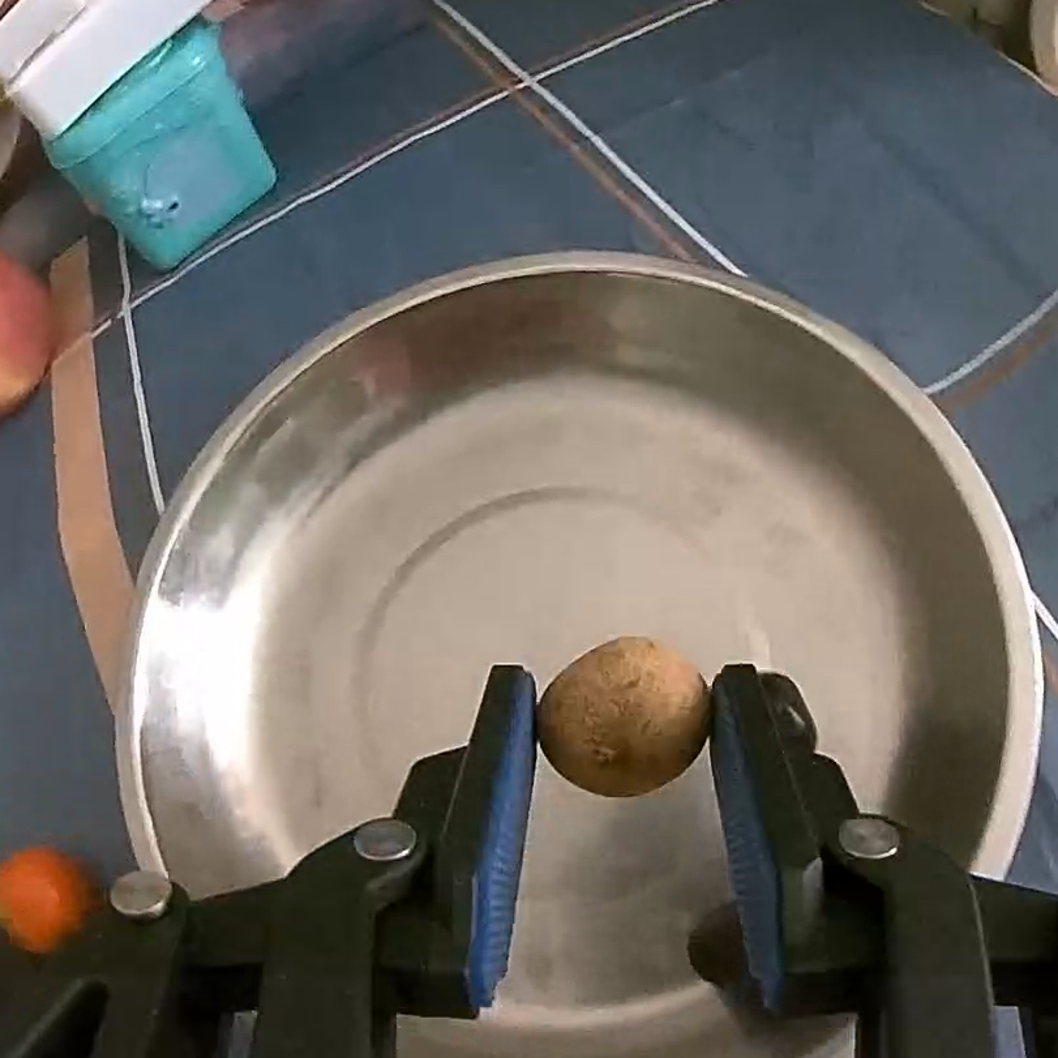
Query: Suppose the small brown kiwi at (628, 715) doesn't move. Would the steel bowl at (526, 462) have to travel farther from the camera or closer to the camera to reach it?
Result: Closer
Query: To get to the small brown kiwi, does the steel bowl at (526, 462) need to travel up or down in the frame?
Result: Down
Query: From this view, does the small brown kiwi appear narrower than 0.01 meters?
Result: No
